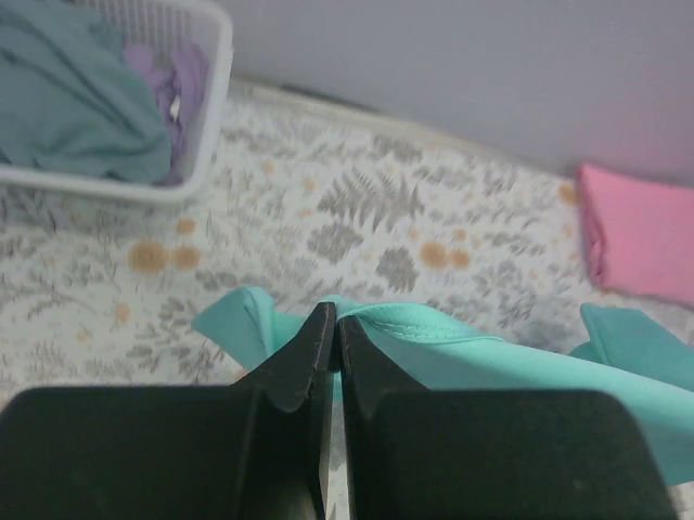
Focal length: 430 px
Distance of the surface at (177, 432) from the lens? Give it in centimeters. Around 3.1 cm
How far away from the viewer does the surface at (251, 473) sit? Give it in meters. Around 0.033 m
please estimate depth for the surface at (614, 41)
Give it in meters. Around 0.493 m
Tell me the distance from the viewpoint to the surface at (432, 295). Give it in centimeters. Around 55.6 cm
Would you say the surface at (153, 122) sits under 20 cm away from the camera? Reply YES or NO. NO
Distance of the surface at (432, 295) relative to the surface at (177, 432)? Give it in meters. Around 0.543 m
